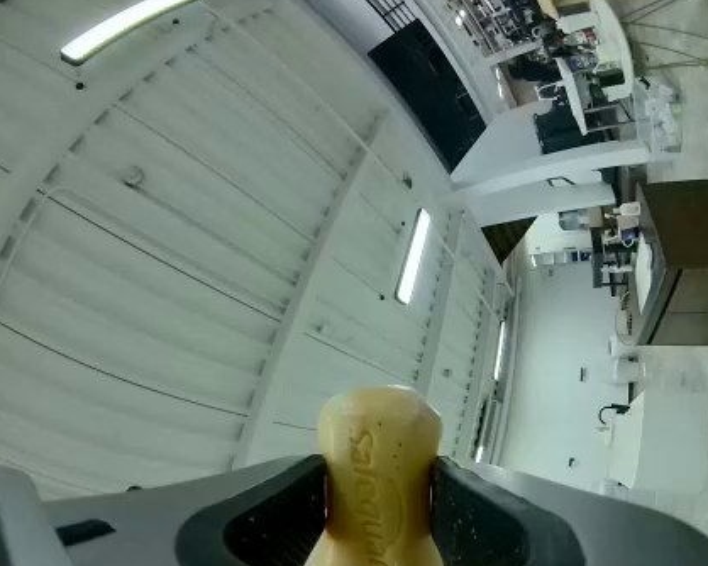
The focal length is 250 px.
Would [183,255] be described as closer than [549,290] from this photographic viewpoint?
Yes

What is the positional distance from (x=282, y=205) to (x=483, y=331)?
3.56 m

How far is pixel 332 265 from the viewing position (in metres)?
2.29

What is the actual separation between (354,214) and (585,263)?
188.29 inches

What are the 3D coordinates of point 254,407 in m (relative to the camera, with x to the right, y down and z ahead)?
(-0.677, 0.802, 1.520)

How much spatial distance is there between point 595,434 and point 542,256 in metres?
3.61

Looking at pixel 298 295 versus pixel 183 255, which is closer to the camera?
pixel 183 255

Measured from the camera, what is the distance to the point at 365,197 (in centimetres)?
273.8

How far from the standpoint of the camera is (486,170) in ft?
11.07

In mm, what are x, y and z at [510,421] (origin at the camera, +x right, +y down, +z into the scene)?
(2954, 2516, 3806)

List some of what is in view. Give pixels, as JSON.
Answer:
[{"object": "soap", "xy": [375, 470]}]

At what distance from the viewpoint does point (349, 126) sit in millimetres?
2729

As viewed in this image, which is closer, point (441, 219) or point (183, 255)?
point (183, 255)

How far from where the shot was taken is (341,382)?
2143mm

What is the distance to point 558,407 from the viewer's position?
132.77 inches

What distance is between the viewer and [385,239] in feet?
9.48

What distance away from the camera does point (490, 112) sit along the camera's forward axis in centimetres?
403.5

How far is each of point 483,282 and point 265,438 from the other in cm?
409.0
